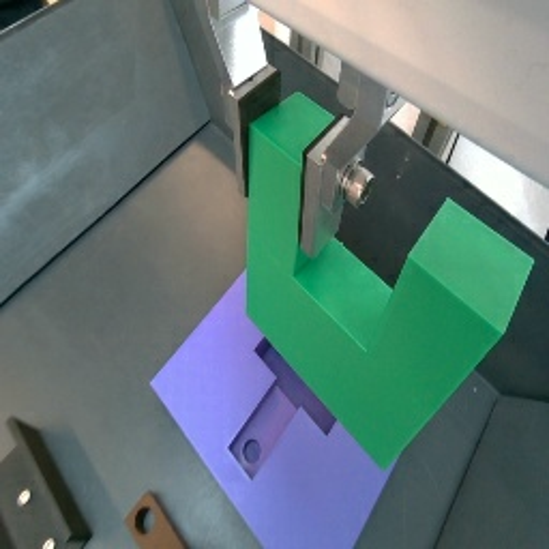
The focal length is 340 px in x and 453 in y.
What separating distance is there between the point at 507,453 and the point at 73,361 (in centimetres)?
51.7

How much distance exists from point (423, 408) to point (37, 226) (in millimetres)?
514

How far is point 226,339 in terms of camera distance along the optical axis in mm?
382

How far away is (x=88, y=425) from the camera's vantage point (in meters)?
0.40

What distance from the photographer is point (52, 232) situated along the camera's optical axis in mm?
472

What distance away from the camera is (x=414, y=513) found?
1.197 feet

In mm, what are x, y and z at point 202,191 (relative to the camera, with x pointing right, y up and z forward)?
(-105, 98, 532)

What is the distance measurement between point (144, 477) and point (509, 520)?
380 millimetres

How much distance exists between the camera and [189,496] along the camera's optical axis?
0.37 m

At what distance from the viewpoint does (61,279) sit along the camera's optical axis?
1.534ft

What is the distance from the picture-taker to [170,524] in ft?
1.10

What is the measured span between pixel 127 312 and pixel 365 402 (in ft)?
1.23

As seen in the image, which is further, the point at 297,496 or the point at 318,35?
the point at 297,496

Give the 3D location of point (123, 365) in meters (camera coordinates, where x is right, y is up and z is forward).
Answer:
(-0.184, -0.087, 0.423)

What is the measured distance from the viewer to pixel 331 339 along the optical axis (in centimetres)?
15.8

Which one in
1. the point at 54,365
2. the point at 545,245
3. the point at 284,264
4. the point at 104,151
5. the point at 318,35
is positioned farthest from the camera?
the point at 104,151

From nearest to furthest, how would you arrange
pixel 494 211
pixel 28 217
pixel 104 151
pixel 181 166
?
pixel 494 211, pixel 28 217, pixel 104 151, pixel 181 166

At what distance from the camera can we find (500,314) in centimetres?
9.5

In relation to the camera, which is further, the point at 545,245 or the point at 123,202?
the point at 123,202

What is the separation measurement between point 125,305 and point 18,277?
15.0cm

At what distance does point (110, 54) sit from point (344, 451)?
0.53 meters

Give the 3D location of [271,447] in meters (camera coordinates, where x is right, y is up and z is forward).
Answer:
(0.003, -0.139, 0.358)

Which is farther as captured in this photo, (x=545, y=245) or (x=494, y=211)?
(x=494, y=211)
